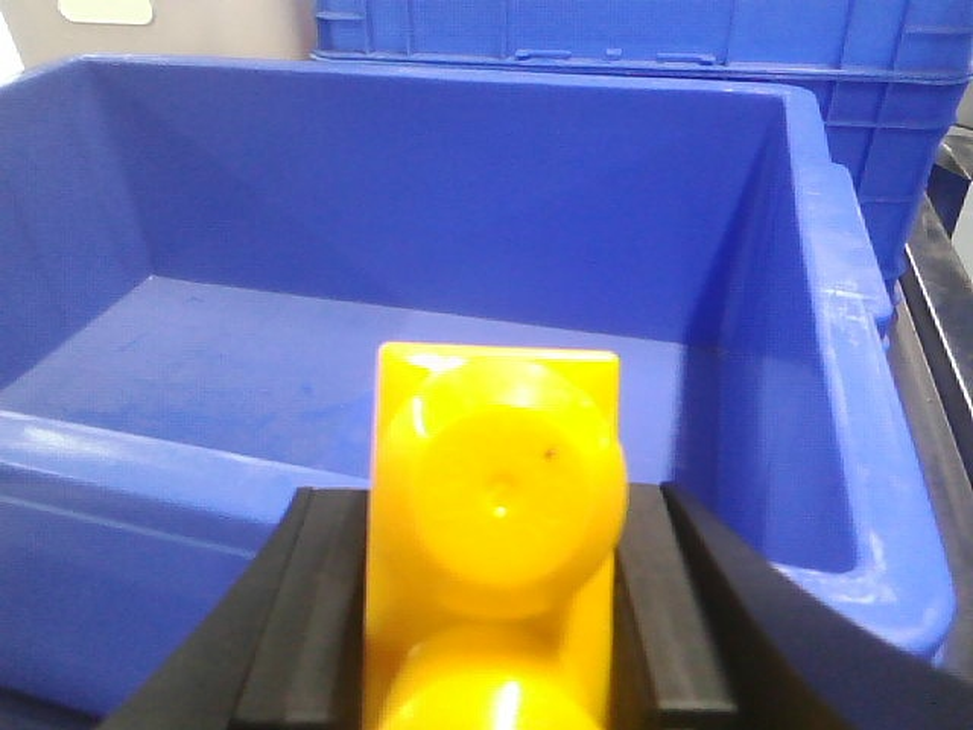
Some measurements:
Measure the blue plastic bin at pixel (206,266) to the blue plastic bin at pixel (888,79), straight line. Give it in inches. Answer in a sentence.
The distance separating the blue plastic bin at pixel (206,266) and the blue plastic bin at pixel (888,79) is roughly 18.7 in.

